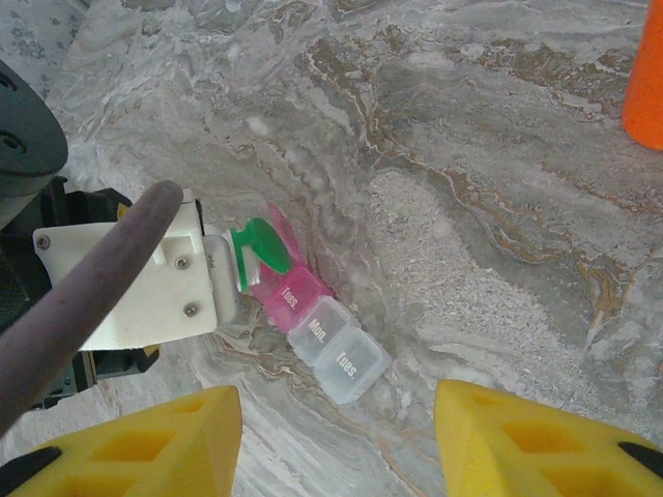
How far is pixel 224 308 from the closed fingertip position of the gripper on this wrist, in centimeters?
9.7

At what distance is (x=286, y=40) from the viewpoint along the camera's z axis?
38.4 cm

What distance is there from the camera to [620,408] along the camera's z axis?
0.625 ft

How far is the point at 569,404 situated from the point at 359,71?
275 millimetres

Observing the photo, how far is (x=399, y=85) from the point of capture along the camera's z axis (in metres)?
0.307

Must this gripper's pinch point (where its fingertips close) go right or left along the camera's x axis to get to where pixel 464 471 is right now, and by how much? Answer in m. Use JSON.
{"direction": "right", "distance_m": 0.024}

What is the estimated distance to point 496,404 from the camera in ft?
0.253

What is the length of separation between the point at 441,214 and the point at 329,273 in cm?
8.6

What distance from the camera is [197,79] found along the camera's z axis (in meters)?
0.432

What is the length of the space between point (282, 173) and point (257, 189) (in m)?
0.026

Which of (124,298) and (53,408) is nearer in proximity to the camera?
(124,298)

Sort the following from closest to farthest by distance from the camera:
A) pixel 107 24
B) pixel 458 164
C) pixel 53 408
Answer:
pixel 458 164
pixel 53 408
pixel 107 24

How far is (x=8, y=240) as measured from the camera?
0.161 metres

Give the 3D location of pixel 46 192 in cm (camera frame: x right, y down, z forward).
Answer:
(-12.7, -2.5, 17.7)

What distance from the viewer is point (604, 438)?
0.210 ft

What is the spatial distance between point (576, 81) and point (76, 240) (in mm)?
288

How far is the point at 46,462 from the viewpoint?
61 millimetres

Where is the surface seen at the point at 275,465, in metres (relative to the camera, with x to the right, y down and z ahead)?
(-0.037, 0.140, 0.260)

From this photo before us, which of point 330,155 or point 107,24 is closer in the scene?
point 330,155

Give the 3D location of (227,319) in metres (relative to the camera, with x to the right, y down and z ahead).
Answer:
(-0.046, 0.031, 0.178)

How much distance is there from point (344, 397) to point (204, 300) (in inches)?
4.17

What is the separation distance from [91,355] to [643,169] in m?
0.295

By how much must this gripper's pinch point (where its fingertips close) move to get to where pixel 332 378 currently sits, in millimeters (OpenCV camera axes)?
(-2, 41, 144)

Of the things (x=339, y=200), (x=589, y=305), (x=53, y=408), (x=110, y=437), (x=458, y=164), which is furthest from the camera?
(x=53, y=408)

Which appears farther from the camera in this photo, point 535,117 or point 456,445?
point 535,117

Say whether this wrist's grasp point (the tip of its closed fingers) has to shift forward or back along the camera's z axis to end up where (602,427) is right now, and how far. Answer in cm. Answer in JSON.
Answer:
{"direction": "back", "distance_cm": 2.6}

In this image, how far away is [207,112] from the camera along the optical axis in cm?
40.6
